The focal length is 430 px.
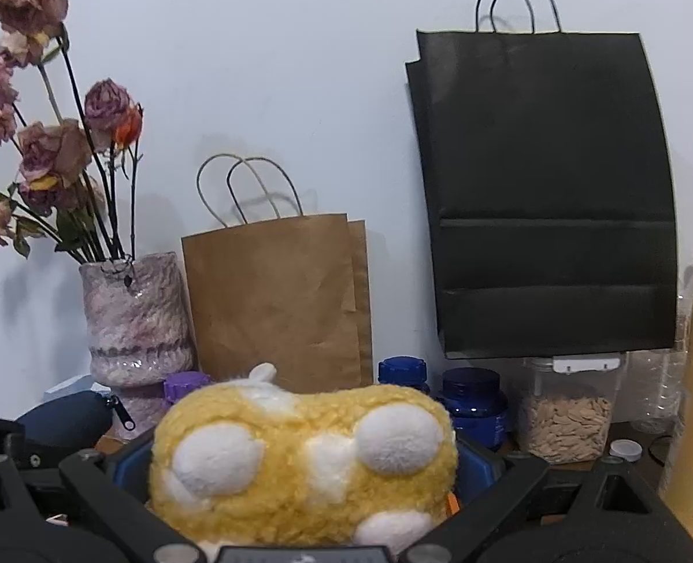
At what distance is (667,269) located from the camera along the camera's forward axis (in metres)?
0.336

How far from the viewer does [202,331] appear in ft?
1.591

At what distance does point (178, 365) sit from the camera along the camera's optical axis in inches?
18.04

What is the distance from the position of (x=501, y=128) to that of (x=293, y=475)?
37.4 cm

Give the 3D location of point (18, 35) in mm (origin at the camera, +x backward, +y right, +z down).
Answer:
(-317, -353, -295)

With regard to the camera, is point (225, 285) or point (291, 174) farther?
point (291, 174)

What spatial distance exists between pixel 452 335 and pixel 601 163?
0.224 meters

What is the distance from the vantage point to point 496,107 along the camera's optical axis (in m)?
0.369

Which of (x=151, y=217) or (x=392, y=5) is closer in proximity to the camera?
(x=392, y=5)

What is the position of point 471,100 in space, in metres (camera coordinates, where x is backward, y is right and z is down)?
(-0.373, 0.121, -0.173)

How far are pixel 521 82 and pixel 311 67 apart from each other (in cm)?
25.3

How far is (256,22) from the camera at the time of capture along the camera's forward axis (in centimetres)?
48.7

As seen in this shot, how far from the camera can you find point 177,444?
0.282 feet

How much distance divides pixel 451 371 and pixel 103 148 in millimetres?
437

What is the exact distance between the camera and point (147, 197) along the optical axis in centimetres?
53.1

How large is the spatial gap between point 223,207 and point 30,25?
0.326 metres

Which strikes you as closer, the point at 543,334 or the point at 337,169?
the point at 543,334

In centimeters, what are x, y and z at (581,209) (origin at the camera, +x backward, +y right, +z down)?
(-35.6, 22.1, -7.2)

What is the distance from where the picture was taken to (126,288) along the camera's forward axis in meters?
0.422

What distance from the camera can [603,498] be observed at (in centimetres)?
7.1

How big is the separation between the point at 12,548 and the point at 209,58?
0.589 metres
